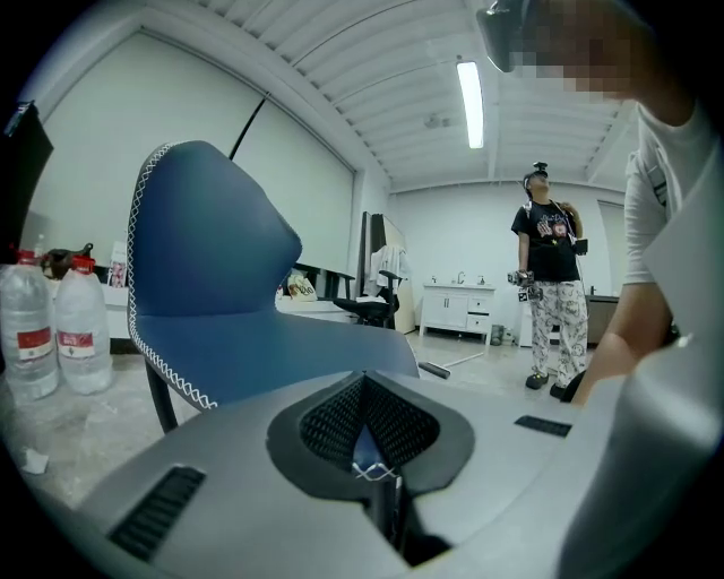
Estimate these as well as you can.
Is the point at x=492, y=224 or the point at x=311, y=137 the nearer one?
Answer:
the point at x=311, y=137
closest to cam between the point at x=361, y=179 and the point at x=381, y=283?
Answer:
the point at x=381, y=283
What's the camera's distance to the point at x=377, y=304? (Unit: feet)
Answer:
5.6 ft
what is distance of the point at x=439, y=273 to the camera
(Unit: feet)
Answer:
9.3 ft
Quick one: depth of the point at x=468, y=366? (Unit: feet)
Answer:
4.1 ft
